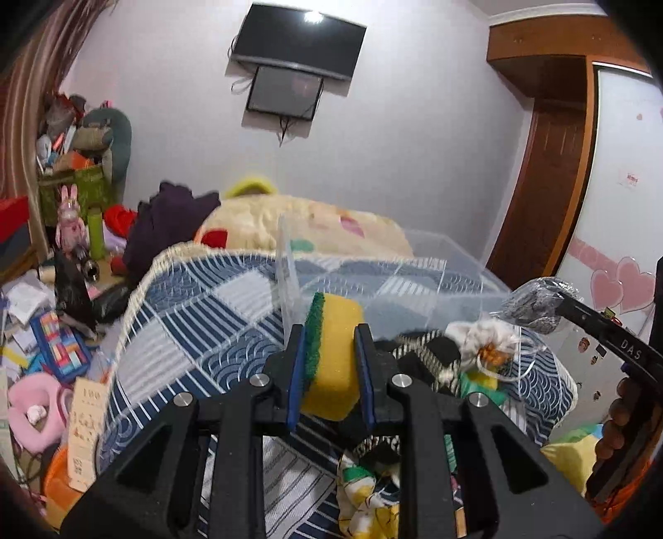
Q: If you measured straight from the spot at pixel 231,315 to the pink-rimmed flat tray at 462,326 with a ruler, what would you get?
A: not found
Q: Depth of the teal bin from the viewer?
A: can't see any teal bin
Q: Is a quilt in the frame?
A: yep
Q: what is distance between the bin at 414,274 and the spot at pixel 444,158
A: around 66.0 inches
